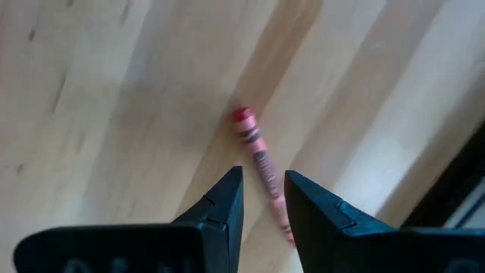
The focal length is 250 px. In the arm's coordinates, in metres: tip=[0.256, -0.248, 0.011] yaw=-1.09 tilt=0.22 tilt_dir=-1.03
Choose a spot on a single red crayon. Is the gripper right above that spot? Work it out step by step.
Single red crayon: at (258, 162)
Spot straight below the gripper: (259, 161)
Error right in the picture ≈ -0.001 m
Error up in the picture ≈ 0.000 m
Picture right, in the arm's axes = (cos(yaw), sin(yaw)) = (cos(-1.09), sin(-1.09)) = (0.462, -0.887)
Picture up, in the arm's axes = (-sin(yaw), cos(yaw)) = (0.887, 0.462)
Move = error right · picture right + error up · picture up = -0.001 · (0.462, -0.887) + 0.000 · (0.887, 0.462) = (0.000, 0.001) m
New position = tip + move = (0.256, -0.248) + (0.000, 0.001) = (0.256, -0.247) m
Length of the move = √(0.000² + 0.001²) = 0.001 m
Lined up (within 0.02 m)? 0.001 < 0.02, so yes
